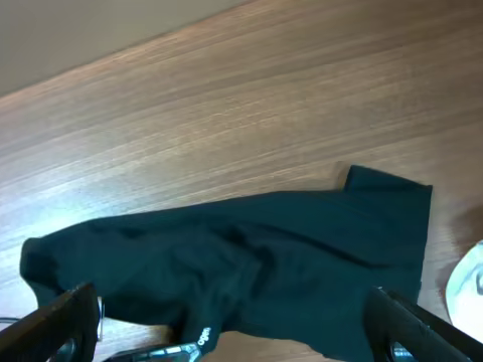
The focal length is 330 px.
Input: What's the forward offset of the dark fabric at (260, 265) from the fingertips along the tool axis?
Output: 9.1 in in the pointing direction.
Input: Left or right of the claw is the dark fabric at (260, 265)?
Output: My answer: right.
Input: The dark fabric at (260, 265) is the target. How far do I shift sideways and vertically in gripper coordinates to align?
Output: The gripper should go 0.9 in right and 7.0 in down.
